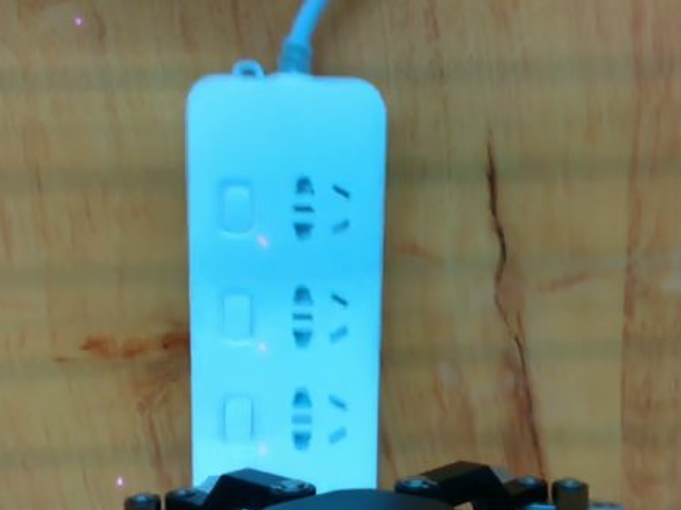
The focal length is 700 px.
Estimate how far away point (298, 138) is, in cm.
26.4
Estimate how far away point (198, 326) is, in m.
0.274
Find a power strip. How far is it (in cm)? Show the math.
Position in the image: (285, 127)
Edge pixels: (190, 276), (381, 276)
Apparent size = 381 − 190 = 191 px
Physical size ≈ 7.4 cm
Distance = focal length × physical size ÷ apparent size = 700 × 7.4 ÷ 191 = 27.1 cm
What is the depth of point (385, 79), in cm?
28.9
